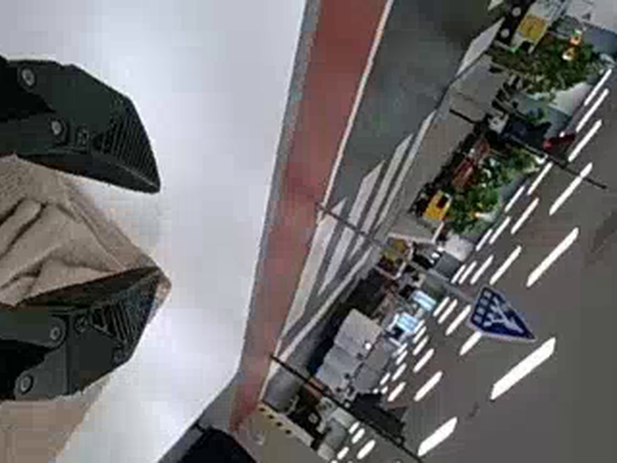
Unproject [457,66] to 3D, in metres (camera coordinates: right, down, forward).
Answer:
(2.140, -2.367, 5.977)

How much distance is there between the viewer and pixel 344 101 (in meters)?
2.962

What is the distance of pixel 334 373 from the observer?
9.168 m

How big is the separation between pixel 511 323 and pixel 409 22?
2.446 meters

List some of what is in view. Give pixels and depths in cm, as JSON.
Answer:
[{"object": "pointed blue sign", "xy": [502, 317], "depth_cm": 319.3}, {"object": "table", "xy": [213, 145], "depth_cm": 41.2}]

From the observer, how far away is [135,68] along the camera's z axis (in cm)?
28.7

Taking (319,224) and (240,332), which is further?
(319,224)

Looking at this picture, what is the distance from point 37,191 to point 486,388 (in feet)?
20.660

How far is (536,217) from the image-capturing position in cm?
851.5

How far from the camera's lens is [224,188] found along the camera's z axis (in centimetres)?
47.5

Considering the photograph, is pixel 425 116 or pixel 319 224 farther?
pixel 425 116

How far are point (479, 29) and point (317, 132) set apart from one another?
14.438 feet

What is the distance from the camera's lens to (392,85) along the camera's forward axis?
147.38 inches

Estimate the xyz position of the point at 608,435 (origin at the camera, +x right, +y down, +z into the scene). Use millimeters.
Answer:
(2179, 1480, 3042)

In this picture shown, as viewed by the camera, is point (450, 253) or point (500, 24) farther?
point (450, 253)

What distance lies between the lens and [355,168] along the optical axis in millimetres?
4175

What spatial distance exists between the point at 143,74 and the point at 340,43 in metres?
2.338

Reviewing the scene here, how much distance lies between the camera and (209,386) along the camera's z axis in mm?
841
